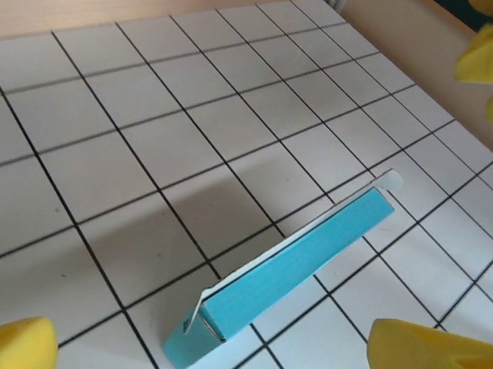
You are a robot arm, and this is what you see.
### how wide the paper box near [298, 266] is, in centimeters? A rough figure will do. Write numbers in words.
Three centimetres

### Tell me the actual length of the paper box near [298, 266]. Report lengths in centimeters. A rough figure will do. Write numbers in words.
Twenty-five centimetres

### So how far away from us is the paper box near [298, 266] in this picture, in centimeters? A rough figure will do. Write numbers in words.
Twenty-five centimetres

